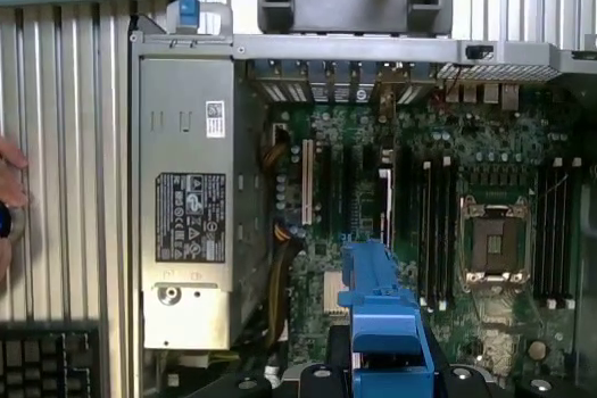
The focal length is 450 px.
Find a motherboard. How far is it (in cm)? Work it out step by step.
Position in the image: (463, 177)
Edge pixels: (274, 224), (576, 234)
Apparent size = sqrt((576 - 274)^2 + (234 - 224)^2) = 302 px
Real size ≈ 31.8 cm
Depth = focal length * real size / apparent size = 450 * 31.8 / 302 = 47.4 cm
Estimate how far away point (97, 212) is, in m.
0.489
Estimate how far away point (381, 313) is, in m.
0.127
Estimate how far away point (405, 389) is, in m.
0.111
